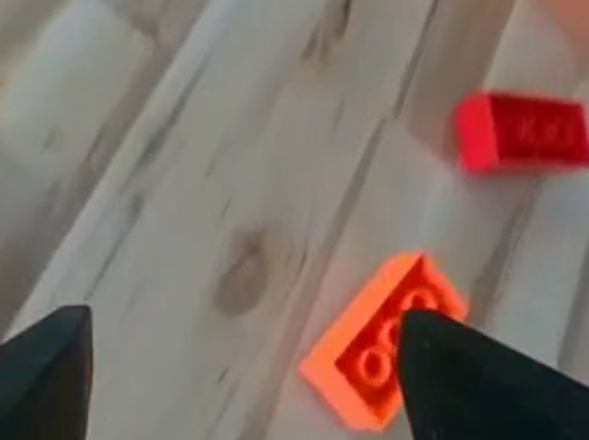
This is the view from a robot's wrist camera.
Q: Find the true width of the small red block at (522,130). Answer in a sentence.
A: The small red block at (522,130) has a width of 3.4 cm.
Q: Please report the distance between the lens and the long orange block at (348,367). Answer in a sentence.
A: The long orange block at (348,367) sits 27.1 cm from the camera.
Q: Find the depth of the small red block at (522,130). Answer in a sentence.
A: The distance from the camera to the small red block at (522,130) is 32.9 cm.
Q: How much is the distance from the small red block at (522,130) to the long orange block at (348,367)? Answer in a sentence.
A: Between the small red block at (522,130) and the long orange block at (348,367), the distance is 14.1 cm.
